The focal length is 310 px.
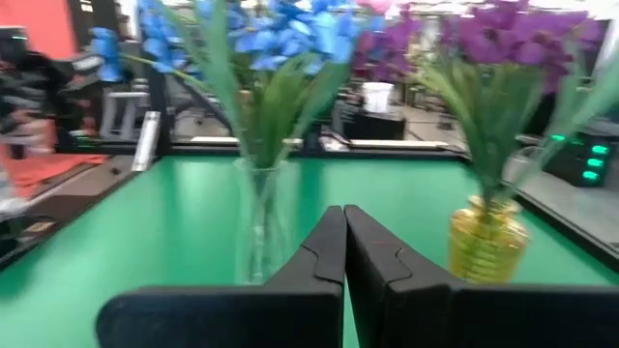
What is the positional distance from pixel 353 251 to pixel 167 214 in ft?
1.53

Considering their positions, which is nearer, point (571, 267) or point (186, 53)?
point (186, 53)

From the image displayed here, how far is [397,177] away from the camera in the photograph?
655 millimetres

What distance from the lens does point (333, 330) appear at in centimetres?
3.5

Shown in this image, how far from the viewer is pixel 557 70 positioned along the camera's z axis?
0.24m

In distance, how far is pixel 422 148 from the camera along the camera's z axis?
810 mm

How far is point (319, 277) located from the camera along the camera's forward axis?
6.0 centimetres

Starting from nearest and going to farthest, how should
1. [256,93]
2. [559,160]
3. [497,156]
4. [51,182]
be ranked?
[256,93] < [497,156] < [51,182] < [559,160]

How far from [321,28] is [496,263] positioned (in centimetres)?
27.5

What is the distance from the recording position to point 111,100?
2.35m

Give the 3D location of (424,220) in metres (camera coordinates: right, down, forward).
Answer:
(0.179, 0.077, 0.483)

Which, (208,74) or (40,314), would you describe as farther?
(40,314)

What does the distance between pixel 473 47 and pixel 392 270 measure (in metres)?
0.24

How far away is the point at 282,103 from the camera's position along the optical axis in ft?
0.80

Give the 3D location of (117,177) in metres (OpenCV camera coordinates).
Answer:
(-0.381, 0.012, 0.619)

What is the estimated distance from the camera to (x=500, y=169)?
29.4 cm

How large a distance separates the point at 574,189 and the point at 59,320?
11.649ft

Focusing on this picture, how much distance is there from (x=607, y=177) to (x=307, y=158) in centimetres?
345.1

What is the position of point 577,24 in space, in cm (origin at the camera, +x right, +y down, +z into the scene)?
(19.6, -10.7, 22.6)

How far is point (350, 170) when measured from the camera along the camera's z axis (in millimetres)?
688

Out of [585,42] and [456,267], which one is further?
[456,267]

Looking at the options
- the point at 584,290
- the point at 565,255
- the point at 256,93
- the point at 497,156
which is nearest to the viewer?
the point at 584,290

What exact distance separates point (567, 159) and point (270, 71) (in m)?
3.67
